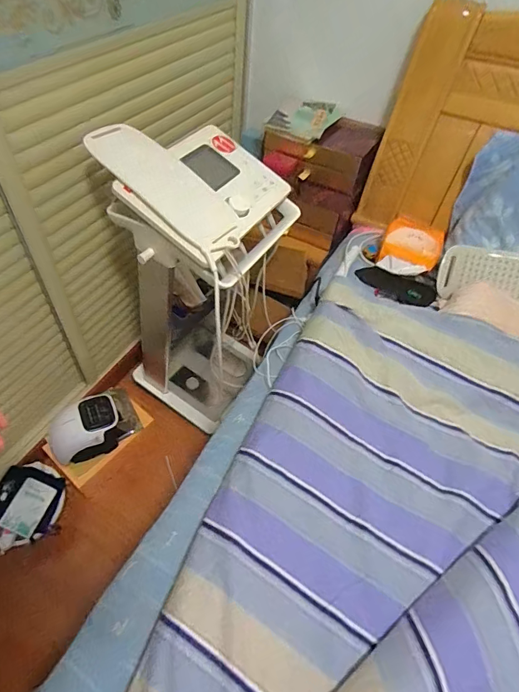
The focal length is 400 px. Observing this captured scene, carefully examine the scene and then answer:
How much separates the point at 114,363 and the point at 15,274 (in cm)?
53.9

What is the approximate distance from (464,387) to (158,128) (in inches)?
40.63

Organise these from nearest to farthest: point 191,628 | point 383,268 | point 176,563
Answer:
point 191,628 → point 176,563 → point 383,268

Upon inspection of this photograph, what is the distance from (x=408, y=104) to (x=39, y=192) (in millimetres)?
990

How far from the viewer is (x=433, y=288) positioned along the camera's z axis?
1114 mm

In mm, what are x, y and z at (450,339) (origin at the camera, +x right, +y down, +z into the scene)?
(422, -23, 960)

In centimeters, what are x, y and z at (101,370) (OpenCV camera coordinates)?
(-56.3, 7.8, 136.2)

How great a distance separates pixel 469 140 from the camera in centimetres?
112.0

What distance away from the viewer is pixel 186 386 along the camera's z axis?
144.0cm

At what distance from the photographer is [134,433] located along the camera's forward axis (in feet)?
4.046

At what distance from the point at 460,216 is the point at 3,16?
1164 millimetres

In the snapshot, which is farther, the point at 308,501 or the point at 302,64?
the point at 302,64

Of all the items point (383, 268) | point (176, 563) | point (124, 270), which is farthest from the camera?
point (124, 270)

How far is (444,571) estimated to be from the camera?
27.54 inches

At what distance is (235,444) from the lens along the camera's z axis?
2.736 feet

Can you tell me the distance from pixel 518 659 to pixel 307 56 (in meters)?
1.641

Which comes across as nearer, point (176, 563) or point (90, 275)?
point (176, 563)

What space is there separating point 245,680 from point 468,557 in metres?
0.394

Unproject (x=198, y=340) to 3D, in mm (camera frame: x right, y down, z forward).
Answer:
(-264, -30, 1616)

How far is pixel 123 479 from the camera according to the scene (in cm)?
127.7

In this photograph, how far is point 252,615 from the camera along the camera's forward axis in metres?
0.636

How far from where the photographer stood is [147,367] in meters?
1.442

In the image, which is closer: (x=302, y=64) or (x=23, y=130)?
(x=23, y=130)
